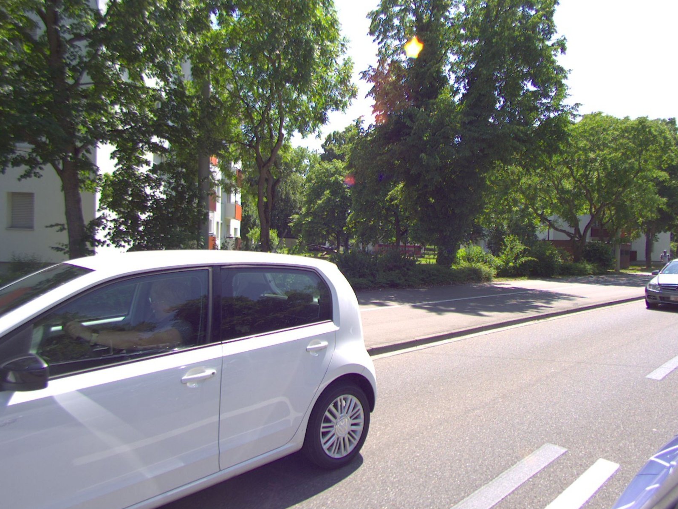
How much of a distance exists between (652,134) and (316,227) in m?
32.7

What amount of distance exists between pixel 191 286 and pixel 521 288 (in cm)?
1451

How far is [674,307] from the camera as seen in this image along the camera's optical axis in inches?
484

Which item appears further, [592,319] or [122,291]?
[592,319]

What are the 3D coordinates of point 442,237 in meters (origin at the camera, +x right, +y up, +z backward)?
(4.20, 0.66, -17.39)

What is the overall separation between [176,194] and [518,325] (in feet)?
29.2

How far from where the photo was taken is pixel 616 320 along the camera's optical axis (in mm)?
9626

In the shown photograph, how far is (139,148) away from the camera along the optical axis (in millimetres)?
10038

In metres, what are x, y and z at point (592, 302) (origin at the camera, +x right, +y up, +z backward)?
(7.18, -1.29, -12.23)

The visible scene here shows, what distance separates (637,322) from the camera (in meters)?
9.42

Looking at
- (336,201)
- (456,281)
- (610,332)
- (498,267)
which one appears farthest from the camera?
(336,201)

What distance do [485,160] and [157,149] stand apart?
11130 millimetres

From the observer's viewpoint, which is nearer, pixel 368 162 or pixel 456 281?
pixel 368 162

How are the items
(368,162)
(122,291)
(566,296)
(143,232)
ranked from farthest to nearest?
(368,162) > (566,296) > (143,232) > (122,291)

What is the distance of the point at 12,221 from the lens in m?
13.9

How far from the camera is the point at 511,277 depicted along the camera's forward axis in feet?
63.8

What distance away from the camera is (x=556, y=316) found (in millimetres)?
10109

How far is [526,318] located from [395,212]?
27.8 metres

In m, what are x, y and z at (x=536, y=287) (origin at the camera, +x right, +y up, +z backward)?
(7.28, -1.16, -15.85)

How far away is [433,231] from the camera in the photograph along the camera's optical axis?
17.3 meters

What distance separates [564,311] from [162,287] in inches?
417

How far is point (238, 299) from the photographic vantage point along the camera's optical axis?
4.02m

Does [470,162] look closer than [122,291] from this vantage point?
No
